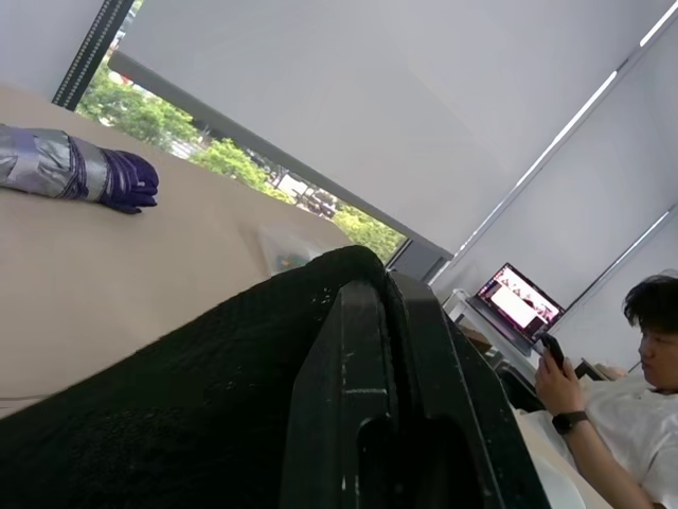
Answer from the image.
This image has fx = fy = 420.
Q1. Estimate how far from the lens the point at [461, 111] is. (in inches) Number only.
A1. 43.4

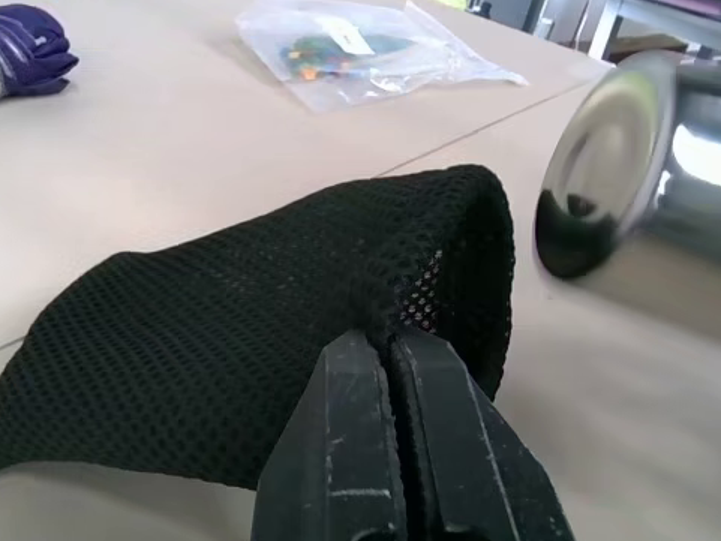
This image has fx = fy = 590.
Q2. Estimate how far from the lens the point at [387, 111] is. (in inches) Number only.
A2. 17.0

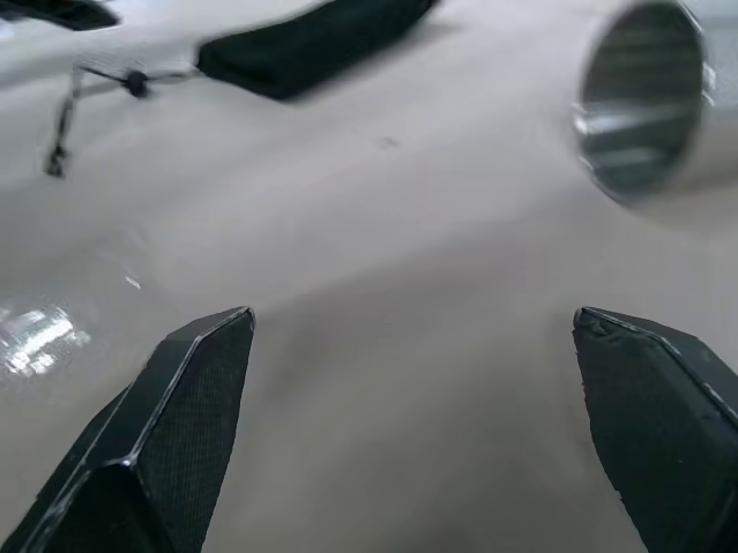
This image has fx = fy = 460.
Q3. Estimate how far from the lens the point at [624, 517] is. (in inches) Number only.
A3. 3.1

